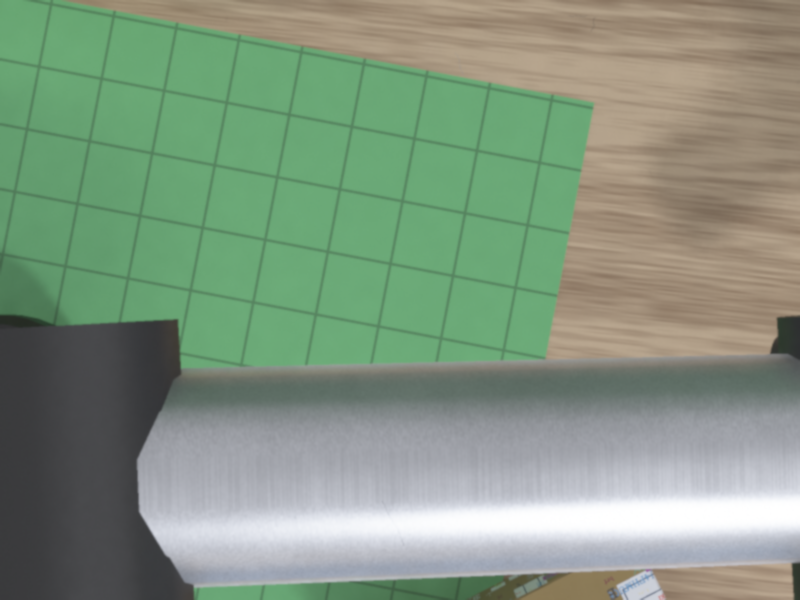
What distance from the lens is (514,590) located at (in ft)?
2.749

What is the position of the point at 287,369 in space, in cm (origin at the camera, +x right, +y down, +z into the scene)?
(-2.7, 1.6, 49.2)

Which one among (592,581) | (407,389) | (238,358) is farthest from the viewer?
(238,358)

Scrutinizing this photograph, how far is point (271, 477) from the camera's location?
18.48 inches

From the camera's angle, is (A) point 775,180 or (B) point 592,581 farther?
(A) point 775,180

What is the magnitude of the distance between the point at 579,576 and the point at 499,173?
0.578ft

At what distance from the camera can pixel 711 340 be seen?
0.881m

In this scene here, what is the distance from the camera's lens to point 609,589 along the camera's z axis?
32.12 inches

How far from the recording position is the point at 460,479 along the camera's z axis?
0.476 m

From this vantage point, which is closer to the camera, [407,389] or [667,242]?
[407,389]

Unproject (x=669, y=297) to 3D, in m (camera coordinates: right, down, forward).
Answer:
(0.114, -0.001, 0.881)

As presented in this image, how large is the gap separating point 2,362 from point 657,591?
420mm

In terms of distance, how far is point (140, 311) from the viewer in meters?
0.880

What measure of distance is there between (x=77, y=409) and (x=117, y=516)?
0.083ft

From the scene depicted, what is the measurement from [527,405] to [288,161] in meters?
0.412

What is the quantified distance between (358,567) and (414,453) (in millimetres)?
31

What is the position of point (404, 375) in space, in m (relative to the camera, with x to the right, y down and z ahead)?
(0.001, 0.018, 0.489)

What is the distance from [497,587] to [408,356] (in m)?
0.103

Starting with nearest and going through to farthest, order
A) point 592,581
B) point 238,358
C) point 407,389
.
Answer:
point 407,389 < point 592,581 < point 238,358

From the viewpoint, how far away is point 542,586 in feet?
2.678

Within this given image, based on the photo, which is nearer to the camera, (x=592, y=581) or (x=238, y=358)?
(x=592, y=581)

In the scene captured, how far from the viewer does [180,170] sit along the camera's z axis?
0.881m

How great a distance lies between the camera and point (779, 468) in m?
0.489
